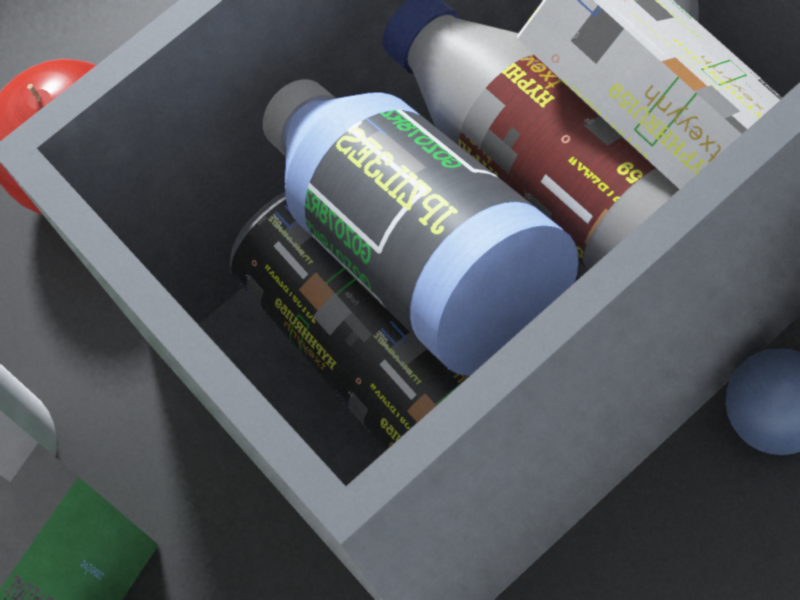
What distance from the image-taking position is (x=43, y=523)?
1.694 ft

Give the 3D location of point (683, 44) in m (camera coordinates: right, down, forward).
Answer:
(0.102, -0.091, 0.501)

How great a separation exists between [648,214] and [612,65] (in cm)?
5.3

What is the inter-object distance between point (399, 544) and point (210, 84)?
199 mm

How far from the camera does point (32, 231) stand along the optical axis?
2.262 feet

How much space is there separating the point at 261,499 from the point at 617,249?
234 millimetres

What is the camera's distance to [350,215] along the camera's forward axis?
0.485 metres

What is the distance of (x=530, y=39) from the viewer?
19.43 inches

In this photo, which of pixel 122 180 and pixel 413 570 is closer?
pixel 413 570

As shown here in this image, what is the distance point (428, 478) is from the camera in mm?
428

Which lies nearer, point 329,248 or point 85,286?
point 329,248

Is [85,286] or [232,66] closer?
[232,66]

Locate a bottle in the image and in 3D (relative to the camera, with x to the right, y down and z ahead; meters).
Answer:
(418, 221), at (0.006, -0.026, 0.465)

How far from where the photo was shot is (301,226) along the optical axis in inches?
21.42

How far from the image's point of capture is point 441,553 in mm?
485

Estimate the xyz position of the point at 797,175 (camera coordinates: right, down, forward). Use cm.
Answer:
(13.5, -4.2, 47.5)

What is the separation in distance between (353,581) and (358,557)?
15.8 centimetres

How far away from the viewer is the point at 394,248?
46.9 centimetres
